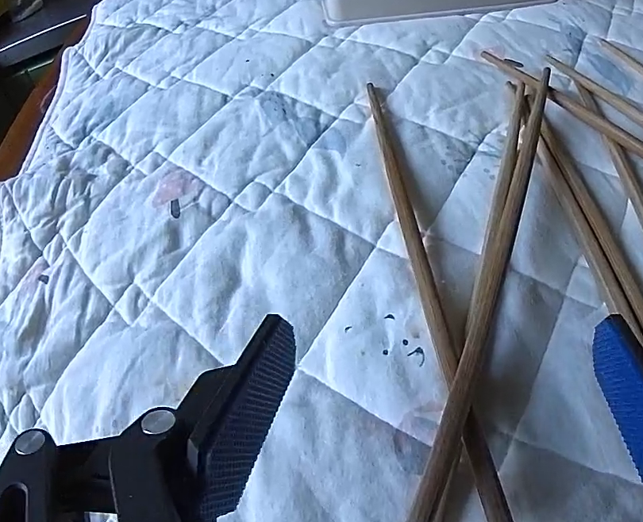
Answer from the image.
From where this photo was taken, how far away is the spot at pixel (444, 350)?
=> 163 mm
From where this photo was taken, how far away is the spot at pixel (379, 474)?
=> 145 mm
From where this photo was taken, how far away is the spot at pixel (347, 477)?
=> 146 mm
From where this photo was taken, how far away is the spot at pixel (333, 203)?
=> 222 mm
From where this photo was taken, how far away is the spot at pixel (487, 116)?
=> 243 mm
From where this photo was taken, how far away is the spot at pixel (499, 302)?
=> 175 mm
